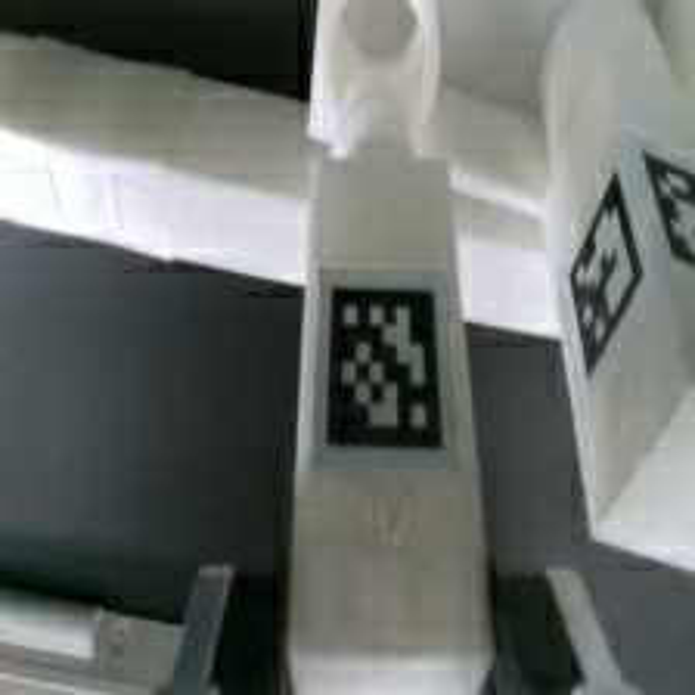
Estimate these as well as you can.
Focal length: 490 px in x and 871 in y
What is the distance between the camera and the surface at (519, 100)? 6.3 in or so.
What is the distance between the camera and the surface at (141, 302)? 8.6 in or so.
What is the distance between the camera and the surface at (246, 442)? 10.1 in or so.
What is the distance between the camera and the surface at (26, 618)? 13.2 in or so.
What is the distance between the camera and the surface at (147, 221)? 6.1 in or so.
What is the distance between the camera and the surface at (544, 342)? 8.4 in or so.
